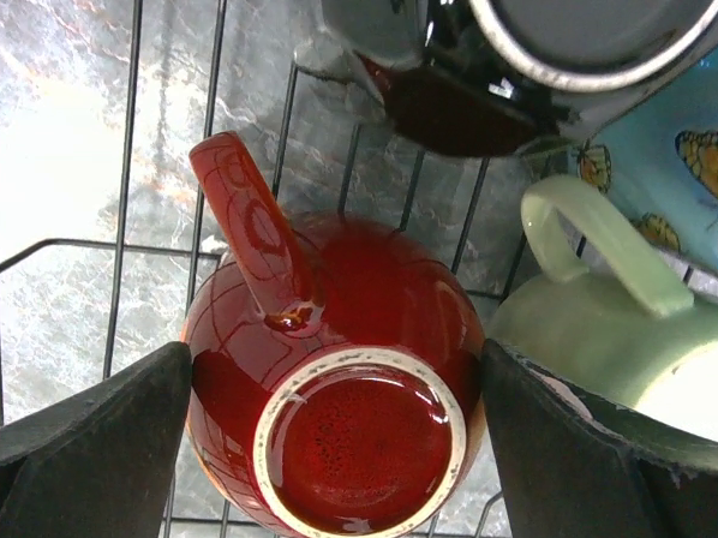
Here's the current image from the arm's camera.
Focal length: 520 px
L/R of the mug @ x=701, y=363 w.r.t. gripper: right
